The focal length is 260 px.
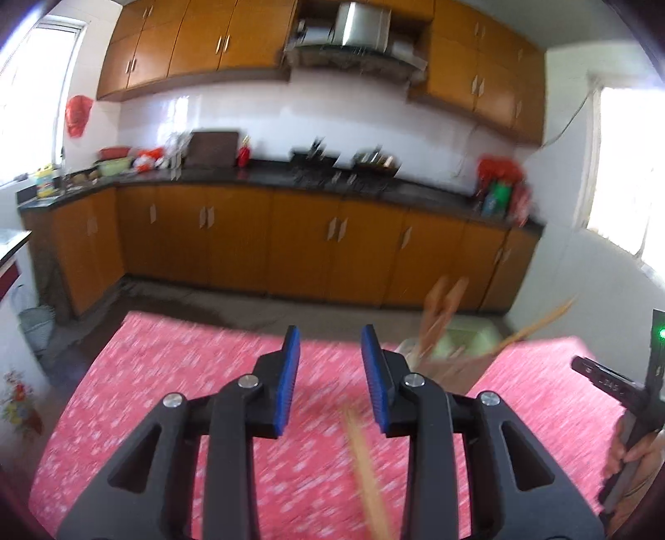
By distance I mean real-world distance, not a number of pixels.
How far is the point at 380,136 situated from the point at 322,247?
99.8cm

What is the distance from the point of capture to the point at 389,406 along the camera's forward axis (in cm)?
6.9

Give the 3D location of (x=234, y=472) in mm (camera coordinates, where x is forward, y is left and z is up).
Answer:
(42, 22, -46)

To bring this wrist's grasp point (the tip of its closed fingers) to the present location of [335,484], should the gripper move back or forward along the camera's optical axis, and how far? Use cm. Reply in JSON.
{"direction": "forward", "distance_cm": 8.9}

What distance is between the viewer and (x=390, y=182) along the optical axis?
182.1 cm

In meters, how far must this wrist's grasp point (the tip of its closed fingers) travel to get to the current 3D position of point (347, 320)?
1.467

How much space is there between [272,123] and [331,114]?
433 millimetres

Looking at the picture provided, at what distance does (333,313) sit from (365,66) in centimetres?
165.3

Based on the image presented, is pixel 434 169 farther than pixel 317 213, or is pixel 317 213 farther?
pixel 434 169

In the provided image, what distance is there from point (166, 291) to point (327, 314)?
1139 millimetres

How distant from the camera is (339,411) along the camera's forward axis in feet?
1.055

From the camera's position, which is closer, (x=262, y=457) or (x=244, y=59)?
(x=262, y=457)

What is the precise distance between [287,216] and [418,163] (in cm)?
114.6

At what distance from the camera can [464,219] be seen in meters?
1.408

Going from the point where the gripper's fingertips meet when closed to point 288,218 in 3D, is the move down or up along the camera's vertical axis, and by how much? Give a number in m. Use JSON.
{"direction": "up", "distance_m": 0.327}

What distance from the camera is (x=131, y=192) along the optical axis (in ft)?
4.015

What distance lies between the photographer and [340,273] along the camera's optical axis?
1547 millimetres

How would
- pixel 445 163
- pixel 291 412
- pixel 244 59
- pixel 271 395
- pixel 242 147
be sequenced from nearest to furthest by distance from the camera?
pixel 271 395, pixel 291 412, pixel 244 59, pixel 242 147, pixel 445 163

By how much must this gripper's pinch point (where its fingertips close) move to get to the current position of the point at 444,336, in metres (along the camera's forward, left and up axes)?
(0.179, -0.151, -0.053)

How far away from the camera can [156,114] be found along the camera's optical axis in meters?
1.484

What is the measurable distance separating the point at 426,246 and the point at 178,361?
4.736 ft

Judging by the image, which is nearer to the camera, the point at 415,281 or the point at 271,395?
the point at 271,395

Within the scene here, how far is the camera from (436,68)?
115.2 cm

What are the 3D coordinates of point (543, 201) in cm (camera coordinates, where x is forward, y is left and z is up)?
(142.6, -165.4, 54.4)

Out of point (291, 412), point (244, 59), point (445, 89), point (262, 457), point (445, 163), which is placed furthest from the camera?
point (445, 163)

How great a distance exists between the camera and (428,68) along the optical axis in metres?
1.166

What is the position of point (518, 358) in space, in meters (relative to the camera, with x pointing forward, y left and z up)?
(0.456, -0.442, -0.206)
